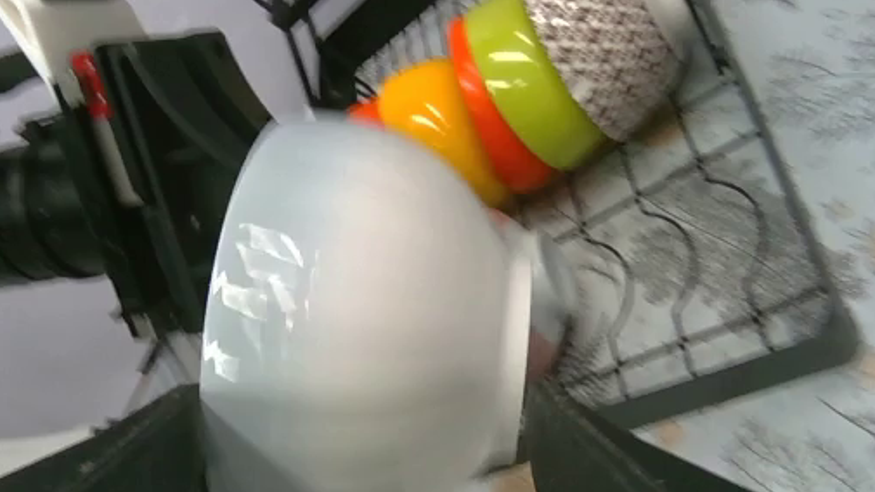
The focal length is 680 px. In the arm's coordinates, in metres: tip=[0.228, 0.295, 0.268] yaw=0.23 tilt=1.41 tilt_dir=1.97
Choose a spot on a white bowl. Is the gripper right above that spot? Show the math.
White bowl: pixel (364, 343)
Going straight down, the gripper lands at: (365, 400)
Offset right in the picture: about 0.015 m
Offset up in the picture: about 0.004 m
Picture right, in the arm's axes = (cos(yaw), sin(yaw)) = (cos(0.23), sin(0.23)) = (0.974, 0.228)
Picture up, in the arm's axes = (-sin(yaw), cos(yaw)) = (-0.228, 0.974)
Move = offset right * picture right + offset up * picture up = 0.015 * (0.974, 0.228) + 0.004 * (-0.228, 0.974) = (0.014, 0.007) m
New position = tip + move = (0.228, 0.295) + (0.014, 0.007) = (0.242, 0.302) m
Distance to move = sqrt(0.014^2 + 0.007^2) = 0.016 m
Lined up (within 0.02 m)? 0.016 < 0.02, so yes
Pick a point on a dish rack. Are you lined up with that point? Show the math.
Dish rack: pixel (711, 304)
Going straight down, the gripper lands at: (365, 400)
Offset right in the picture: about 0.000 m
Offset up in the picture: about 0.114 m
Picture right, in the arm's axes = (cos(yaw), sin(yaw)) = (cos(0.23), sin(0.23)) = (0.974, 0.228)
Picture up, in the arm's axes = (-sin(yaw), cos(yaw)) = (-0.228, 0.974)
Move = offset right * picture right + offset up * picture up = 0.000 * (0.974, 0.228) + 0.114 * (-0.228, 0.974) = (-0.026, 0.111) m
New position = tip + move = (0.228, 0.295) + (-0.026, 0.111) = (0.202, 0.406) m
Distance to move = sqrt((-0.026)^2 + 0.111^2) = 0.114 m
Lined up (within 0.02 m)? 0.114 >= 0.02, so no
